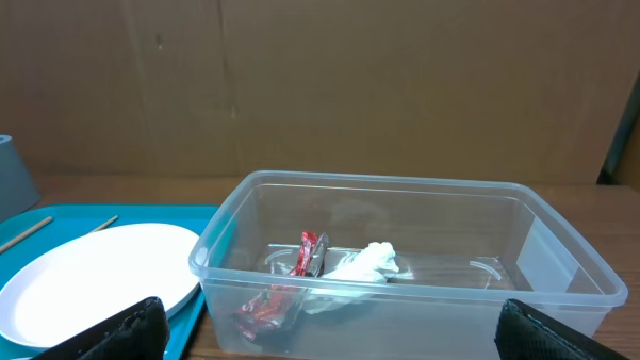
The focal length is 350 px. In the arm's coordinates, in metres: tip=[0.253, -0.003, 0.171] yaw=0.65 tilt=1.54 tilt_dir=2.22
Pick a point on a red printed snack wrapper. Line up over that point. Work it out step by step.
Red printed snack wrapper: pixel (267, 313)
Where the gripper would land: below the image
Gap right in the image ≈ -0.048 m
Gap up in the image ≈ 0.129 m
Image right, in the arm's axes = (cos(yaw), sin(yaw)) = (cos(0.65), sin(0.65)) = (0.796, 0.605)
Image up, in the arm's axes = (-sin(yaw), cos(yaw)) = (-0.605, 0.796)
Move = gap right · image right + gap up · image up = -0.048 · (0.796, 0.605) + 0.129 · (-0.605, 0.796) = (-0.116, 0.074) m
Target = tip + move = (0.253, -0.003) + (-0.116, 0.074) = (0.137, 0.071) m
Length of the move = √((-0.116)² + 0.074²) = 0.138 m
Lined up before moving (within 0.02 m)? 0.138 ≥ 0.02, so no
